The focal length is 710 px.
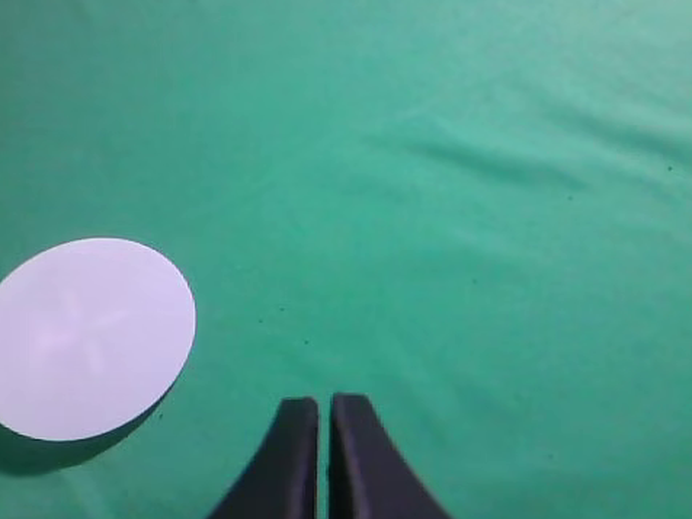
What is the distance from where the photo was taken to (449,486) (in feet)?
1.032

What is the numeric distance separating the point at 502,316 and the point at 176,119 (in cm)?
24.3

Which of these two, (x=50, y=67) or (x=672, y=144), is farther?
(x=50, y=67)

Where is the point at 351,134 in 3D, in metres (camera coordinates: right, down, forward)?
(0.003, -0.075, 0.429)

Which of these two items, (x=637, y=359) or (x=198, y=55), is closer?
(x=637, y=359)

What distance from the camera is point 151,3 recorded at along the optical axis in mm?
523

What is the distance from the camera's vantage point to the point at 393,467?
3.67 inches

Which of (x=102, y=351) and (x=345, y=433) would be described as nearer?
(x=345, y=433)

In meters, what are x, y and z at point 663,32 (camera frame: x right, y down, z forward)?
(0.185, -0.133, 0.431)

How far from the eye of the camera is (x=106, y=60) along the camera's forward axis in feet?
1.636

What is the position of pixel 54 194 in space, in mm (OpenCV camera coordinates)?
(-182, -41, 440)

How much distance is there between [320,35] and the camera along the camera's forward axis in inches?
18.81

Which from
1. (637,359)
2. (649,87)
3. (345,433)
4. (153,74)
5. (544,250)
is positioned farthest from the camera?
(153,74)

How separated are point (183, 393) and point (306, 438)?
0.886ft

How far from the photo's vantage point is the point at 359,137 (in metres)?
0.427

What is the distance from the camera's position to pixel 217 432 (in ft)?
1.123

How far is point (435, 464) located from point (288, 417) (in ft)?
0.759

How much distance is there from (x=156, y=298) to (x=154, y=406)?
6.0 cm

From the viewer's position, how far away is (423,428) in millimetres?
330

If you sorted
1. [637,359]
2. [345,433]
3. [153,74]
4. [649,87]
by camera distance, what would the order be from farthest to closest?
[153,74] → [649,87] → [637,359] → [345,433]

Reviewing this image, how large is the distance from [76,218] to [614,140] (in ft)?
1.022

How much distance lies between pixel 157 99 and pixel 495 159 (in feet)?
0.734

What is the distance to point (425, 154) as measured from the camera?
41.2 centimetres
